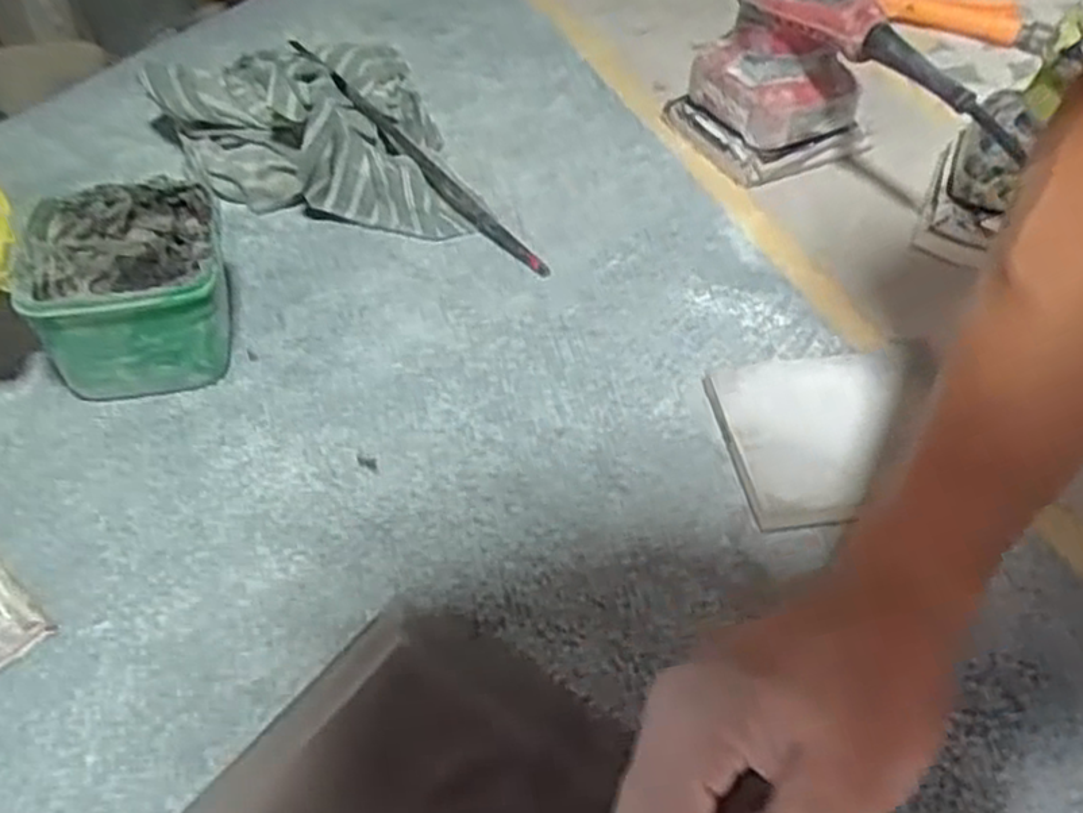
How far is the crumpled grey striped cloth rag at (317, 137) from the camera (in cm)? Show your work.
Edge pixels: (140, 69), (471, 231)
Real size ~ 24.2 cm
Size in pixels = sqrt((471 - 140)**2 + (231 - 69)**2) = 369 px
Focal length ~ 1000 px
Distance from the camera = focal length * real size / size in pixels = 1000 * 24.2 / 369 = 65.6 cm
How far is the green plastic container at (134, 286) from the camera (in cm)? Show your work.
Edge pixels: (117, 182), (117, 399)
Real size ~ 11.4 cm
Size in pixels = 399 - 182 = 217 px
Distance from the camera = focal length * real size / size in pixels = 1000 * 11.4 / 217 = 52.5 cm
